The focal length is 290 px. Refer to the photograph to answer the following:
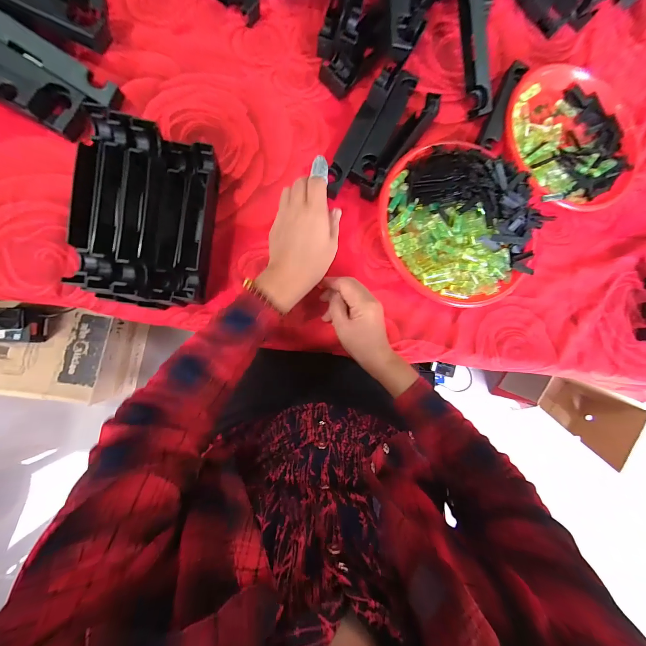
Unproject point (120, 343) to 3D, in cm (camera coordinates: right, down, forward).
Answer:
(-49.9, 5.0, 70.6)

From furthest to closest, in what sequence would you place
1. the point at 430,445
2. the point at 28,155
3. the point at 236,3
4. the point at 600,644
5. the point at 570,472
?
1. the point at 570,472
2. the point at 236,3
3. the point at 28,155
4. the point at 430,445
5. the point at 600,644

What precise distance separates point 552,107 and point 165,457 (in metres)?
0.776

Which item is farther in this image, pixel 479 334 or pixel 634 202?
pixel 634 202

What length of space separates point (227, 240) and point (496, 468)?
0.448 metres

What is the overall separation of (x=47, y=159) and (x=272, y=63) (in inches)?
13.92

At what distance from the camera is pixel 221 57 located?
438 millimetres

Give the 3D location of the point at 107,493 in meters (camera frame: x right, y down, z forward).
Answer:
(-0.151, 0.120, 0.201)

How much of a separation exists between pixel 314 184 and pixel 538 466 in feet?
4.382

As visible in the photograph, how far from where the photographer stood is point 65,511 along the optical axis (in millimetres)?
198

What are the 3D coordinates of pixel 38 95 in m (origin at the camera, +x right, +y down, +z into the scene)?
(-0.354, -0.283, 0.357)

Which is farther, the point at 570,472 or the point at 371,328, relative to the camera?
the point at 570,472

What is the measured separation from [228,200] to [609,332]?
663mm

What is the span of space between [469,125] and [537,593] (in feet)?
1.960

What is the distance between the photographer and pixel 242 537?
21.5cm

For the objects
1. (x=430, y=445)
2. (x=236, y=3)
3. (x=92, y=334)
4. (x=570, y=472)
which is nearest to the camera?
(x=430, y=445)

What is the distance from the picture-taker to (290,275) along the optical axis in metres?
0.322

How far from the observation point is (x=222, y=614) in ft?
0.424

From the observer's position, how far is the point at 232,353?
0.299m

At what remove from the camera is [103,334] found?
2.151 feet

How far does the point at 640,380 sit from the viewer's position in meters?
0.497

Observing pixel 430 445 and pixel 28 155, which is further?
pixel 28 155

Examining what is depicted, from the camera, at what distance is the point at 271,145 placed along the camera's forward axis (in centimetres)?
43.4
